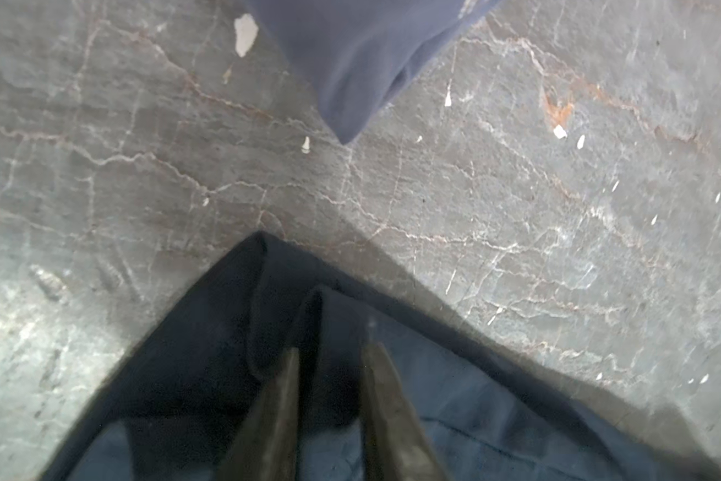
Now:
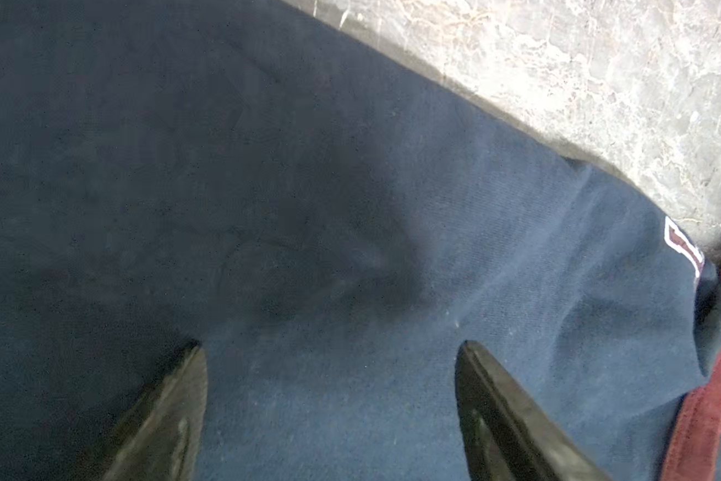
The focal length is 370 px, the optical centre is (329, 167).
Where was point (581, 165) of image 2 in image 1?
[599, 446]
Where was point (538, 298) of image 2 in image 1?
out of view
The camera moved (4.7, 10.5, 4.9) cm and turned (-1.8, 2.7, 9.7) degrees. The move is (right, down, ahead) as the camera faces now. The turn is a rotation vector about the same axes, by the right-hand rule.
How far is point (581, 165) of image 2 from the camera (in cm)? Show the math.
In image 1: (599, 446)
Lens distortion: small, but non-square pixels can throw off triangulation
Depth by eye ≈ 15.1 cm
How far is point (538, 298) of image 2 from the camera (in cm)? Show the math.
In image 1: out of view, so can't triangulate
Depth by eye ≈ 14.5 cm
